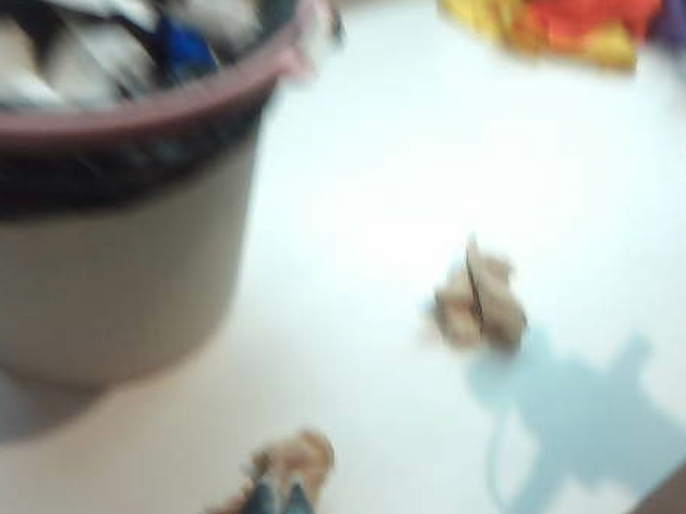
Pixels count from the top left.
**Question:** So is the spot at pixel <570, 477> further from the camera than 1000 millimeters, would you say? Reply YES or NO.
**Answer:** NO

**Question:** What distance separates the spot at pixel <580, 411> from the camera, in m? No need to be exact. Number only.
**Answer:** 0.51

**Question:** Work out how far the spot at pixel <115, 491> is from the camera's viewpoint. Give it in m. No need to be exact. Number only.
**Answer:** 0.43

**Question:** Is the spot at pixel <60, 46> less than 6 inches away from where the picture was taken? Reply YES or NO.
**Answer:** NO

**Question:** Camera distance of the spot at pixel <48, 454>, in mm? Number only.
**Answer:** 438

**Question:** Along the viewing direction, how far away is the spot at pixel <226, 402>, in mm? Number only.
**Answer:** 476

